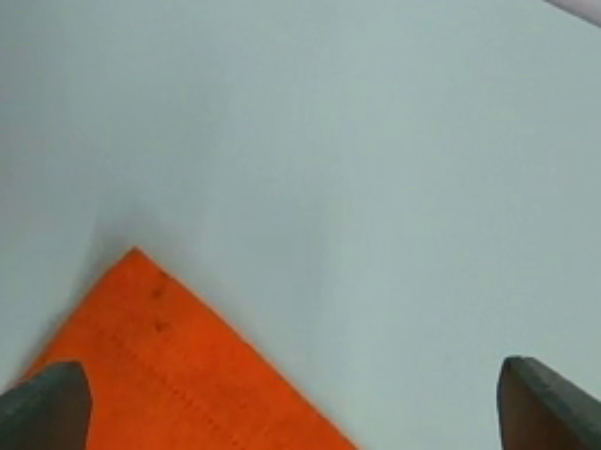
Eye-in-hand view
is the spot at pixel (147, 325) closer than 37 centimetres to the camera
True or false? -> true
Tell me the distance from the viewpoint to the spot at pixel (337, 82). Give it in centimeters. -> 23.1
Give the depth of the spot at pixel (200, 151) relative to the camera. Give it in centimeters. -> 21.5
Quick one: depth of the spot at pixel (126, 372)? Give it in centimeters. -> 20.0
